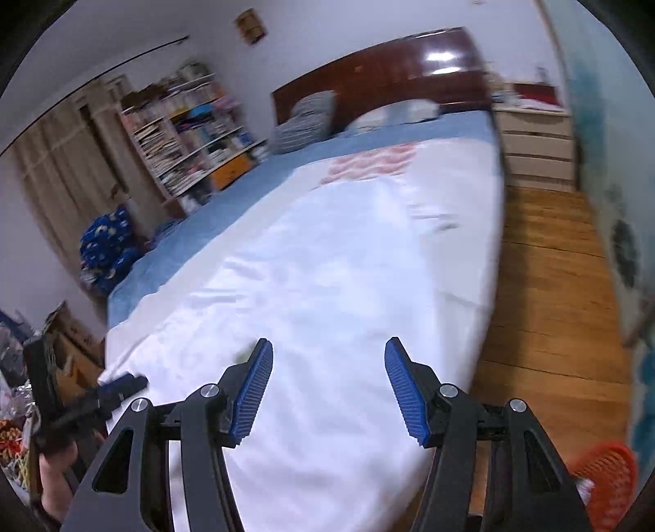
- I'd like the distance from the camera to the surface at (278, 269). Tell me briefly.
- The surface at (278, 269) is at a depth of 19 in.
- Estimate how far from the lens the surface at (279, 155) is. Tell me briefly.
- From the viewpoint of this photo, the surface at (279, 155) is 81 in away.
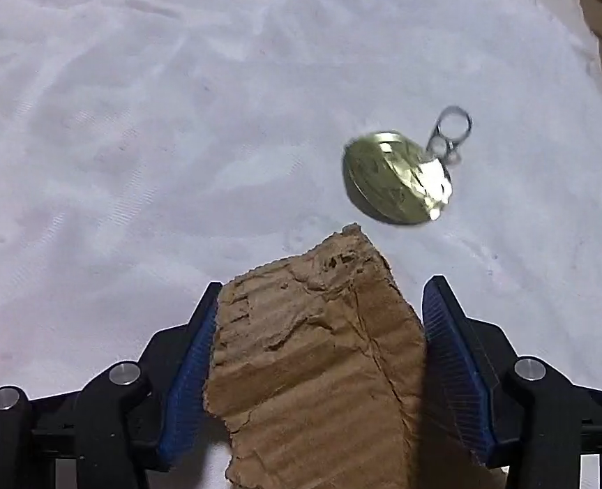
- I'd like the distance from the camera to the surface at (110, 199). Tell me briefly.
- The surface at (110, 199) is at a depth of 6 in.
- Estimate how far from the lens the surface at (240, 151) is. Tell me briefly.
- From the viewpoint of this photo, the surface at (240, 151) is 8 in away.
